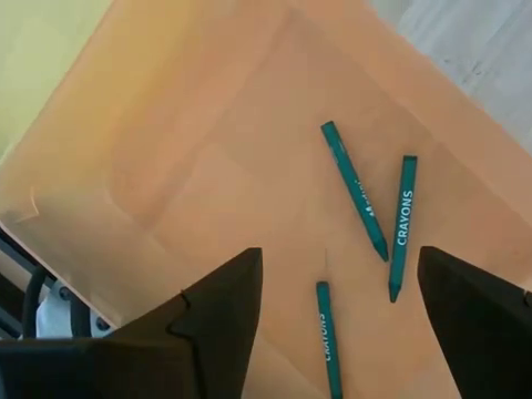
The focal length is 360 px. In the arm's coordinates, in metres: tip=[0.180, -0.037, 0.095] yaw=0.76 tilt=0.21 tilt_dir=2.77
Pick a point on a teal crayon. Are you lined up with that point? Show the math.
Teal crayon: at (359, 200)
Spot straight below the gripper: (344, 206)
Error right in the image ≈ 0.009 m
Error up in the image ≈ 0.005 m
Image right, in the arm's axes = (cos(yaw), sin(yaw)) = (cos(0.76), sin(0.76)) = (0.725, 0.689)
Image up, in the arm's axes = (-sin(yaw), cos(yaw)) = (-0.689, 0.725)
Move = error right * image right + error up * image up = 0.009 * (0.725, 0.689) + 0.005 * (-0.689, 0.725) = (0.003, 0.010) m
Goal = tip + move = (0.180, -0.037) + (0.003, 0.010) = (0.183, -0.027) m
Length of the move = sqrt(0.003^2 + 0.010^2) = 0.010 m
Lined up (within 0.02 m)? 0.010 < 0.02, so yes
